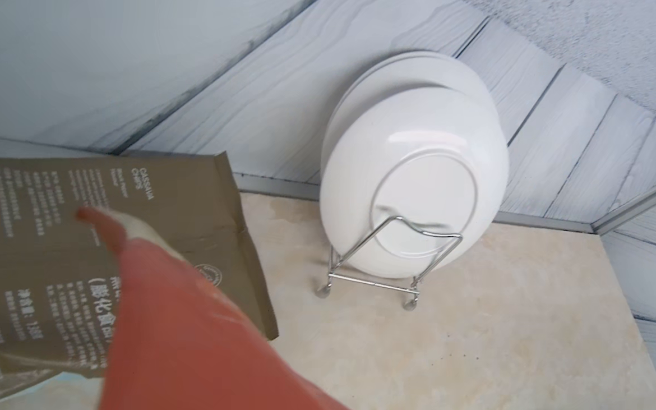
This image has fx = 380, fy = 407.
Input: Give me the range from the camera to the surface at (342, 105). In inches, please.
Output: roughly 13.5 inches
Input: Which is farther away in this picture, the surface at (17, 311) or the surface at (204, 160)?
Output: the surface at (204, 160)
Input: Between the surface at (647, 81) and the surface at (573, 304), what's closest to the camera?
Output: the surface at (647, 81)
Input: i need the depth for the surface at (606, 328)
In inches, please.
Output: roughly 23.2 inches
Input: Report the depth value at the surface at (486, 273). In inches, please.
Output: roughly 20.8 inches
